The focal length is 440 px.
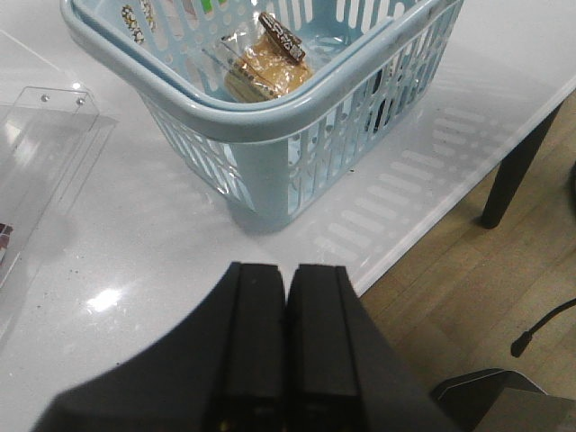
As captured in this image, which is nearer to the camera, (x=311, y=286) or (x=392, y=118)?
(x=311, y=286)

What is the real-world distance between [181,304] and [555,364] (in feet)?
3.355

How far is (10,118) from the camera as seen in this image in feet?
1.715

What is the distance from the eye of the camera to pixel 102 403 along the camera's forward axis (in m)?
0.062

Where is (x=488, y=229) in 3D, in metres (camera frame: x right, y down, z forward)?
(0.559, 0.095, 1.245)

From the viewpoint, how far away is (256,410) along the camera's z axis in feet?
0.231

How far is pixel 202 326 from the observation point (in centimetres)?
8.5

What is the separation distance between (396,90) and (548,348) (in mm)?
964

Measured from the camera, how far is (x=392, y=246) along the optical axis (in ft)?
1.315

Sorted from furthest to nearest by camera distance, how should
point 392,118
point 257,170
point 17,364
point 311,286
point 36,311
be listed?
point 392,118
point 36,311
point 17,364
point 257,170
point 311,286

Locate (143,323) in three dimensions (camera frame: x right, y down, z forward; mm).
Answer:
(-123, 108, 376)

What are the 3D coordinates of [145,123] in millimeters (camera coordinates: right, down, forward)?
(-163, -82, 504)

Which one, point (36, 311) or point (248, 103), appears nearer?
point (36, 311)

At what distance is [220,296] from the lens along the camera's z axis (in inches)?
3.83

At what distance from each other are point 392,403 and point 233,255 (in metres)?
0.345

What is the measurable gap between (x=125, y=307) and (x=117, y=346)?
33 millimetres

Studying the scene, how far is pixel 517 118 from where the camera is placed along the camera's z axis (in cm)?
47.2

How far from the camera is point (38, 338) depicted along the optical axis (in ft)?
1.229

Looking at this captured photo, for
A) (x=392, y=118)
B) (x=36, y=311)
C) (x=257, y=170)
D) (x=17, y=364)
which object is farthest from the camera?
(x=392, y=118)

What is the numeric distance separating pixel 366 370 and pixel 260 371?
0.71 inches

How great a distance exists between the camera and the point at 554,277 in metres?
1.161

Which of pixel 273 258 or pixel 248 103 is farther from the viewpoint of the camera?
pixel 248 103

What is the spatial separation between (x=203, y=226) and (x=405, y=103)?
0.235 m
